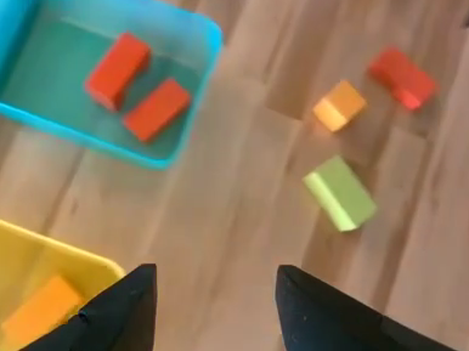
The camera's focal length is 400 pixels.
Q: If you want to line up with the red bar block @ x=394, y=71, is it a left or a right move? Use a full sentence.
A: To grasp the red bar block @ x=394, y=71, the jaws have to slide right.
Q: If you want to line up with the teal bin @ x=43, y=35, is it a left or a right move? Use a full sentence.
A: To grasp the teal bin @ x=43, y=35, the jaws have to slide left.
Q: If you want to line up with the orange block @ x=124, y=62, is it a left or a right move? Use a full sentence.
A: To grasp the orange block @ x=124, y=62, the jaws have to slide left.
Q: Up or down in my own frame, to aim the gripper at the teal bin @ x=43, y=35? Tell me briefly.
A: It's up in the gripper's frame.
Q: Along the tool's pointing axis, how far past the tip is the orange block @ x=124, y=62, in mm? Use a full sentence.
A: Ignoring sideways offset, the orange block @ x=124, y=62 is ahead of the fingertips along the gripper's axis by 267 millimeters.
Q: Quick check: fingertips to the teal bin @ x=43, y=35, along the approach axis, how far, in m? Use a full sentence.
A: Counting only the direction the gripper points, the teal bin @ x=43, y=35 is ahead of the jaw tips by 0.308 meters.
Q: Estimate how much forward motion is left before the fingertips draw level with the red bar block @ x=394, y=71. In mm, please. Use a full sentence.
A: The approach-axis offset between the TCP and the red bar block @ x=394, y=71 is 303 millimeters.
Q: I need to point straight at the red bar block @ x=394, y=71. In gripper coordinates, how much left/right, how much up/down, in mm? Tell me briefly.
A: Go 187 millimeters right and 59 millimeters up.
